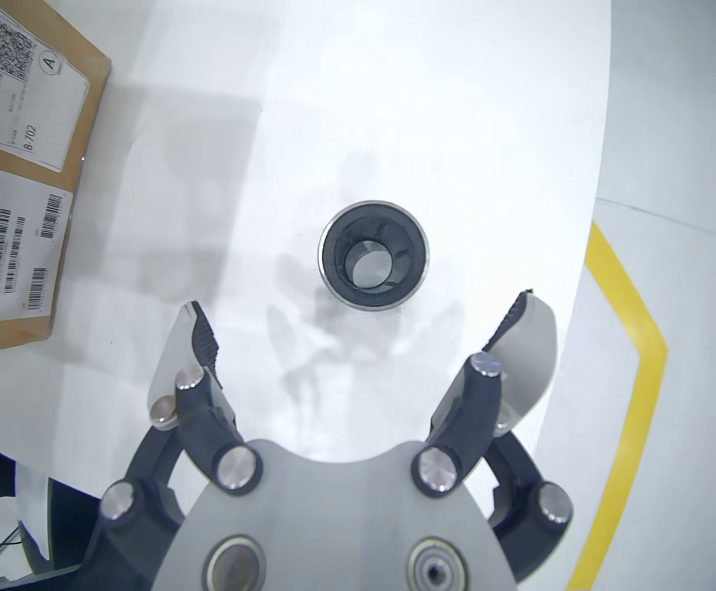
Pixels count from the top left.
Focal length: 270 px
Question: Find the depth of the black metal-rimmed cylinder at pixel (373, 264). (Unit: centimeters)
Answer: Close to 18.9 cm.

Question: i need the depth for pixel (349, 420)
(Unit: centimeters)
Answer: It's roughly 19.2 cm from the lens.

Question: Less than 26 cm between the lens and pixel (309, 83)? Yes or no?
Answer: Yes.

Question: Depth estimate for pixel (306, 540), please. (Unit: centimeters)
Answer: Around 4.6 cm.

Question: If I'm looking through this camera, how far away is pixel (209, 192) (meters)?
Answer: Maybe 0.197 m.

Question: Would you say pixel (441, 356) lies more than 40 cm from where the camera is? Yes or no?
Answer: No.

